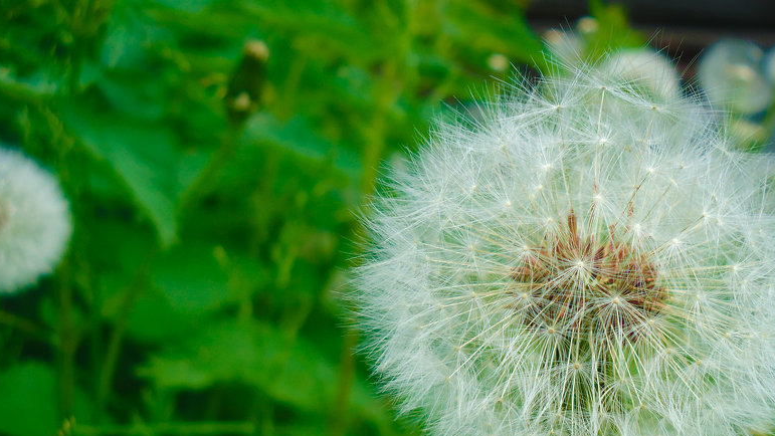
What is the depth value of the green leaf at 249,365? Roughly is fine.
0.22 meters
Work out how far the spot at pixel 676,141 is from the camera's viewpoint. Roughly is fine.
0.18 meters
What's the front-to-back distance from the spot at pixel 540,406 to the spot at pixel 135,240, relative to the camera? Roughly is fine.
0.07 meters
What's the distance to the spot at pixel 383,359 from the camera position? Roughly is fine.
0.17 meters
